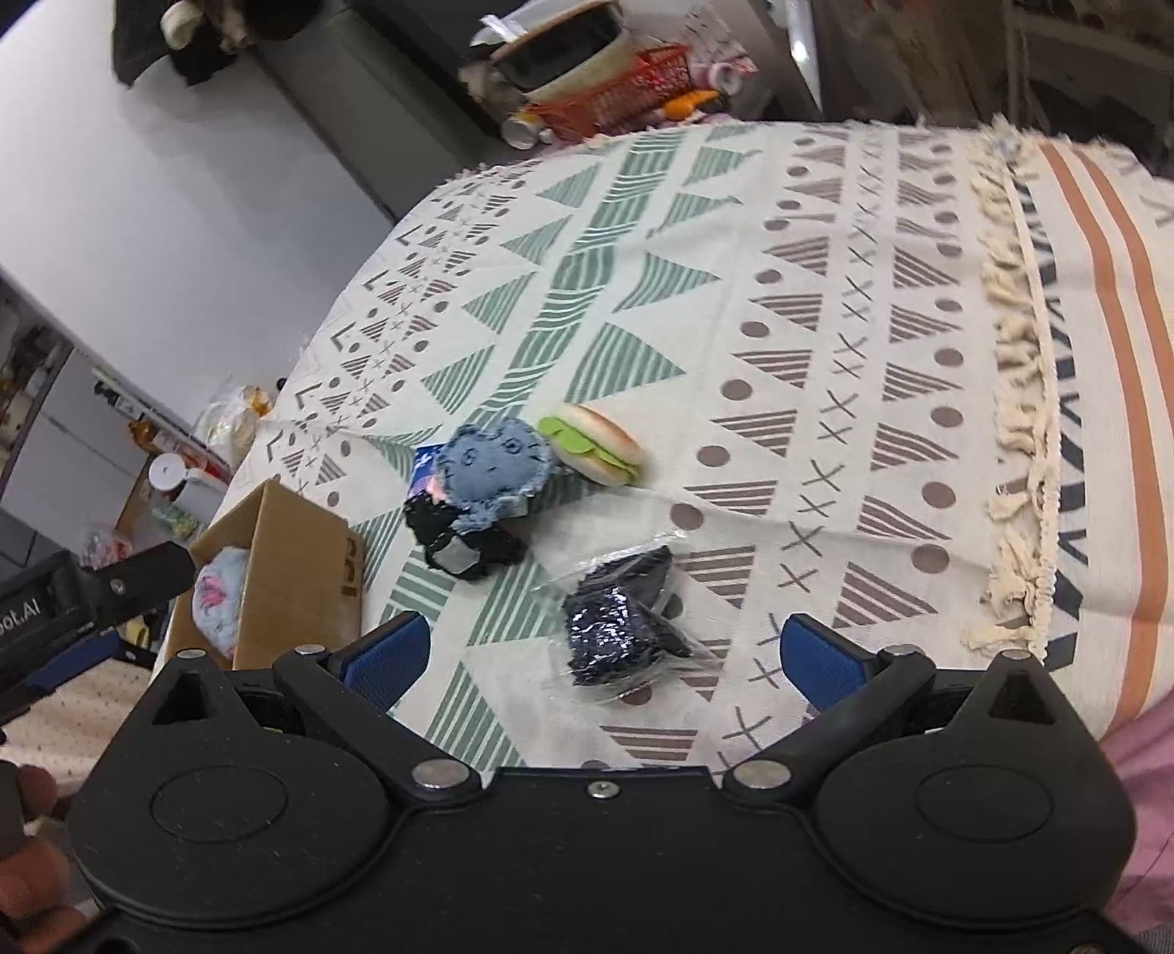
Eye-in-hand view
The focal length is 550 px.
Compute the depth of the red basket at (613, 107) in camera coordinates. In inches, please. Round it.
I'd estimate 21 in.
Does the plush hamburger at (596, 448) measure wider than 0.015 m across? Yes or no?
Yes.
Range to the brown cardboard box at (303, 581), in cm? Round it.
It's roughly 32 cm from the lens.
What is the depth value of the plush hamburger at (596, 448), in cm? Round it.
Maybe 27 cm.
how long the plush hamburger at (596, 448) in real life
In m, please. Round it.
I'd guess 0.06 m.
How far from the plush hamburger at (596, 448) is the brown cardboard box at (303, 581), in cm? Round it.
21 cm or so.
